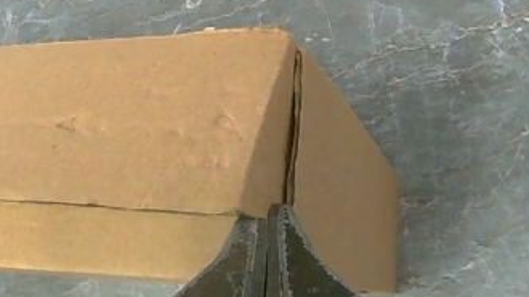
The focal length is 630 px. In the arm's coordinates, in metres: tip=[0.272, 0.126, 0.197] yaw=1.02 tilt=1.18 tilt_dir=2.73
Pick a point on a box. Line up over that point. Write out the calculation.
Box: pixel (111, 154)
Spot straight below the gripper: (358, 257)
Offset right in the picture ≈ -0.037 m
Offset up in the picture ≈ 0.016 m
Picture right, in the arm's axes = (cos(yaw), sin(yaw)) = (cos(1.02), sin(1.02)) = (0.523, 0.852)
Picture up, in the arm's axes = (-sin(yaw), cos(yaw)) = (-0.852, 0.523)
Move = offset right × picture right + offset up × picture up = -0.037 × (0.523, 0.852) + 0.016 × (-0.852, 0.523) = (-0.033, -0.023) m
Goal = tip + move = (0.272, 0.126) + (-0.033, -0.023) = (0.239, 0.103) m
Length of the move = √((-0.033)² + (-0.023)²) = 0.040 m
Lined up already (within 0.02 m)? 0.040 ≥ 0.02, so no
